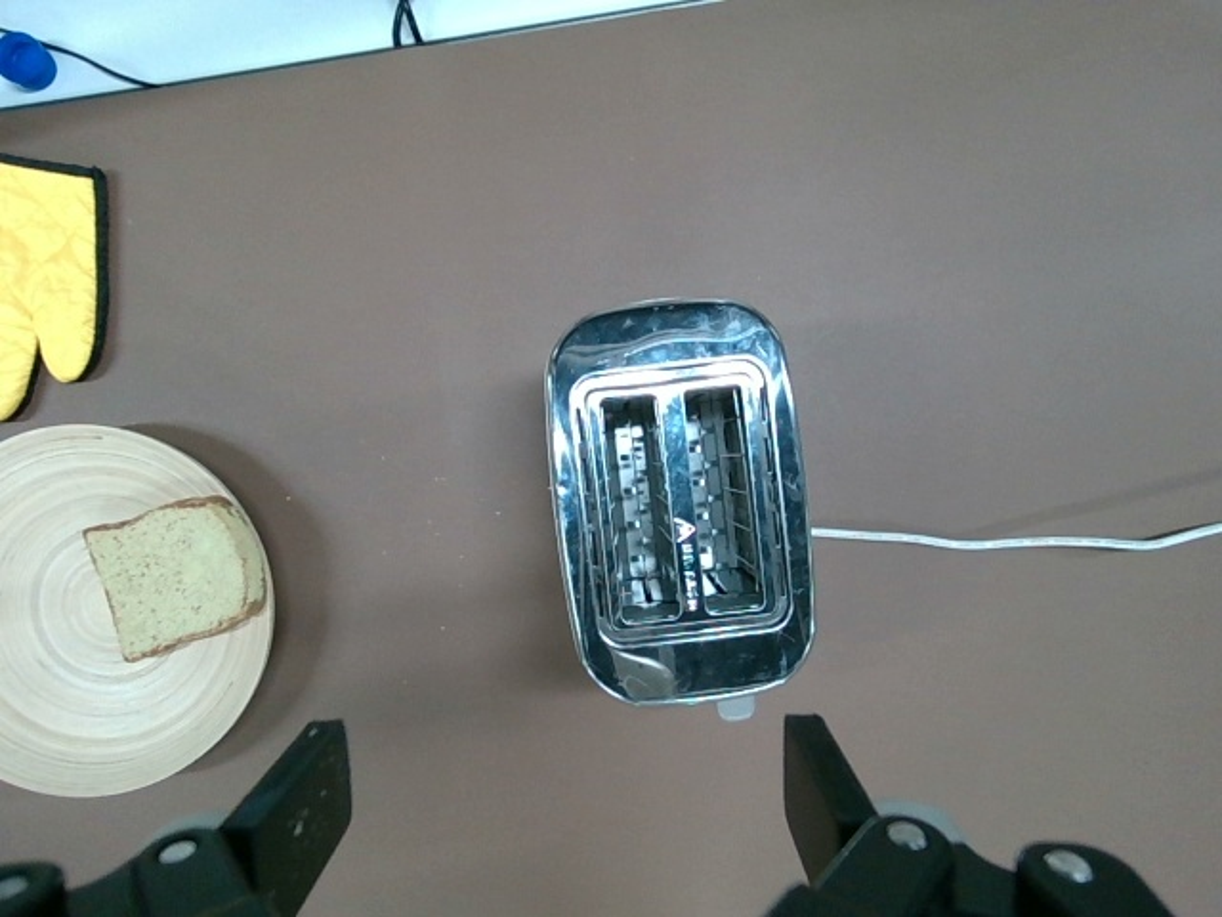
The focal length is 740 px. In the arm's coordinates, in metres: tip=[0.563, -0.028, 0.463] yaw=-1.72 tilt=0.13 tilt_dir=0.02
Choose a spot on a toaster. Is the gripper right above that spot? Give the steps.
Toaster: at (673, 421)
Where the gripper would land: (604, 562)
Offset right in the picture ≈ 0.043 m
Offset up in the picture ≈ 0.085 m
Picture right, in the arm's axes = (cos(yaw), sin(yaw)) = (cos(-1.72), sin(-1.72)) = (-0.149, -0.989)
Picture up, in the arm's axes = (-sin(yaw), cos(yaw)) = (0.989, -0.149)
Move = offset right * picture right + offset up * picture up = 0.043 * (-0.149, -0.989) + 0.085 * (0.989, -0.149) = (0.078, -0.055) m
Goal = tip + move = (0.563, -0.028) + (0.078, -0.055) = (0.641, -0.083) m
Distance to move = sqrt(0.078^2 + (-0.055)^2) = 0.095 m
Lined up (within 0.02 m)? 0.095 >= 0.02, so no
